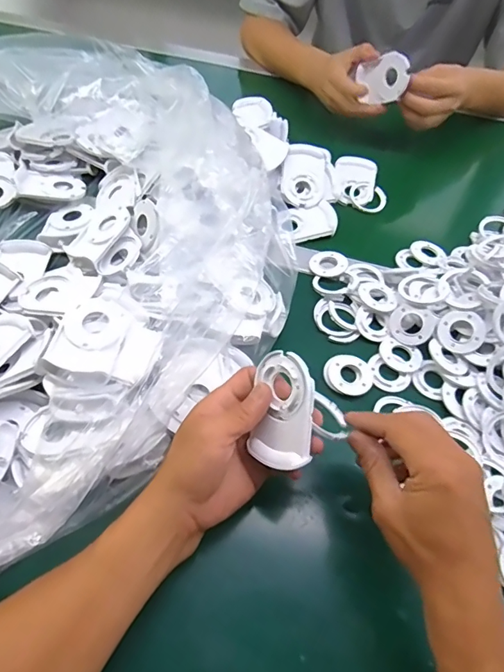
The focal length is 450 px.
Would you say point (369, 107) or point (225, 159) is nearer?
point (225, 159)

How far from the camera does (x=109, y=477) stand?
0.38m

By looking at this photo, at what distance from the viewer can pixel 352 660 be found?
1.058ft

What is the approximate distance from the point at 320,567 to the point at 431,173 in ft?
2.53

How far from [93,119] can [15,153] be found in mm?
114

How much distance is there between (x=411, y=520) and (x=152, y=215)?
387mm

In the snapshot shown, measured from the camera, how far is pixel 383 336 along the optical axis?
0.47m

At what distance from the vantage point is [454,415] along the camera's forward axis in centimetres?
43.1

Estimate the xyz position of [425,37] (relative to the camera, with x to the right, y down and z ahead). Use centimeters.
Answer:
(30.1, -51.9, 77.7)

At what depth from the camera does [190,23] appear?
1.81 metres

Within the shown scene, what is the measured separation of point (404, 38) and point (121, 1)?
1424 mm

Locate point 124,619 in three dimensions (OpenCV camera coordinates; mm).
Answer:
(-86, 190, 300)

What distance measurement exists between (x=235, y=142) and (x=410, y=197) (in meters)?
0.53

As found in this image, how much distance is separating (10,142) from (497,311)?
2.040 ft

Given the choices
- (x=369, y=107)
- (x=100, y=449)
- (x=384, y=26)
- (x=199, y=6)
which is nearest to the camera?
(x=100, y=449)

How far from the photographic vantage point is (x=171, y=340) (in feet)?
1.34

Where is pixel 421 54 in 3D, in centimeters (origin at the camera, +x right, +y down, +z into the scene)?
(30.2, -50.2, 79.8)

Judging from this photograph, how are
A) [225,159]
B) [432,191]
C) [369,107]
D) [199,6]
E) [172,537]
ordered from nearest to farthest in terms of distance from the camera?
[172,537] → [225,159] → [369,107] → [432,191] → [199,6]

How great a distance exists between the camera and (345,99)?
634 millimetres

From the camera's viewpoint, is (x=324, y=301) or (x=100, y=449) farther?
(x=324, y=301)

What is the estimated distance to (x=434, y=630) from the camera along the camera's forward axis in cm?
26.5

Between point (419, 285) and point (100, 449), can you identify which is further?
point (419, 285)

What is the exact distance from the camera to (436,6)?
0.74 meters
